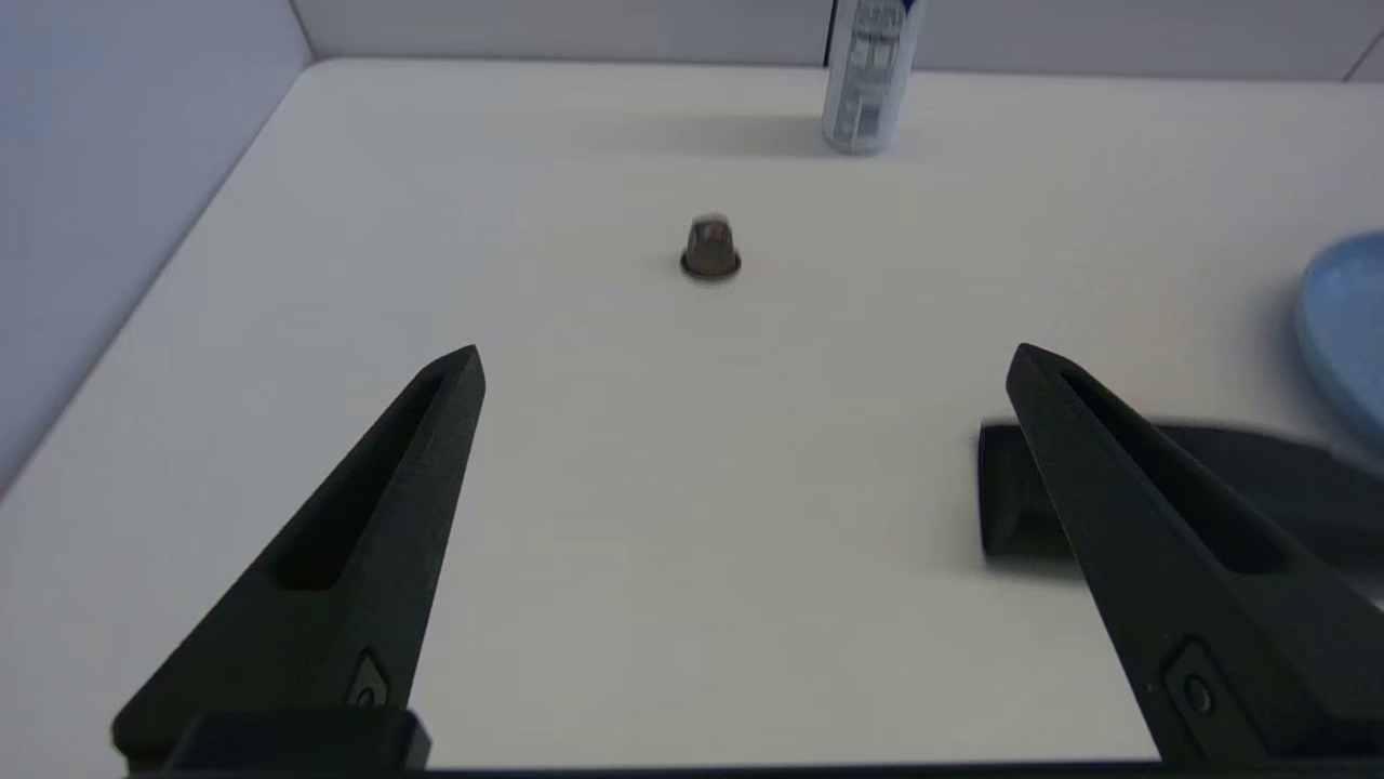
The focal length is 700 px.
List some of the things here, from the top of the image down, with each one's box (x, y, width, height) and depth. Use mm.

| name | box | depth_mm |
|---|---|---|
| white can | [822, 0, 105, 155] | 417 |
| black plastic object | [1007, 344, 377, 422] | 69 |
| black plastic object | [112, 347, 372, 423] | 69 |
| black plastic object | [977, 422, 407, 151] | 274 |

